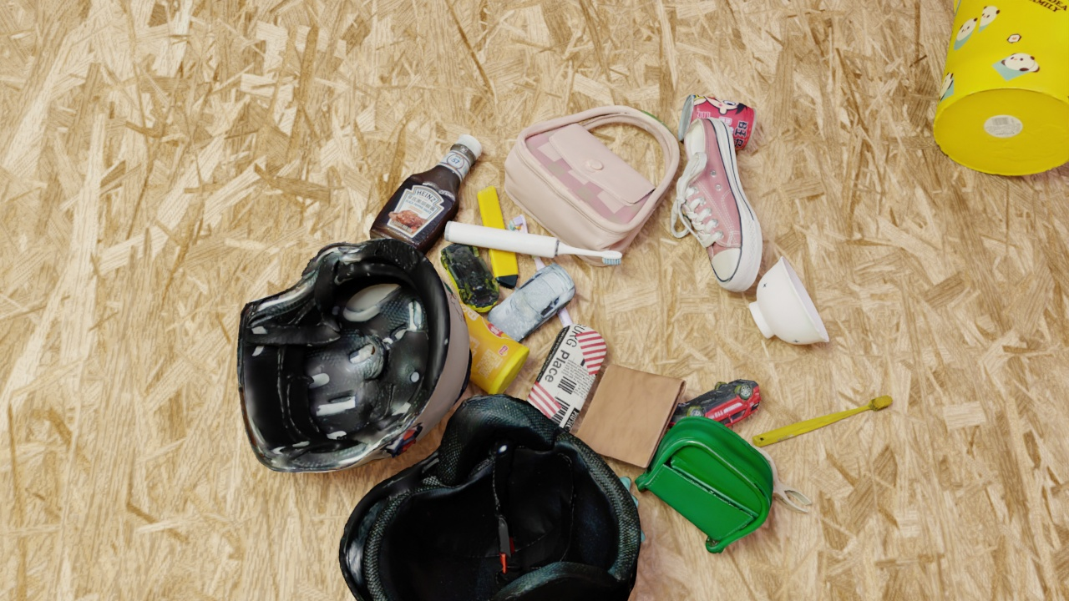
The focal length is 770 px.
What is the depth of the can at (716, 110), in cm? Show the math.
Edges: (680, 115), (754, 126)
Real span across the view ~ 10.4 cm
Span in pixels = sqrt((754 - 680)**2 + (126 - 115)**2) = 75 px
Depth = focal length * real span / span in pixels = 770 * 10.4 / 75 = 106.8 cm
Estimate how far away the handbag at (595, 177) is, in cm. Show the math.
Edges: (504, 166), (678, 166)
Real span across the view ~ 23.1 cm
Span in pixels = 678 - 504 = 174 px
Depth = focal length * real span / span in pixels = 770 * 23.1 / 174 = 102.2 cm
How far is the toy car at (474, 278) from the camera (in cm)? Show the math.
Edges: (451, 243), (488, 312)
Real span across the view ~ 9.7 cm
Span in pixels = sqrt((488 - 451)**2 + (312 - 243)**2) = 78 px
Depth = focal length * real span / span in pixels = 770 * 9.7 / 78 = 95.8 cm
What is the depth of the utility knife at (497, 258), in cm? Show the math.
Edges: (487, 186), (511, 289)
Real span across the view ~ 13.5 cm
Span in pixels = sqrt((511 - 487)**2 + (289 - 186)**2) = 106 px
Depth = focal length * real span / span in pixels = 770 * 13.5 / 106 = 98.1 cm
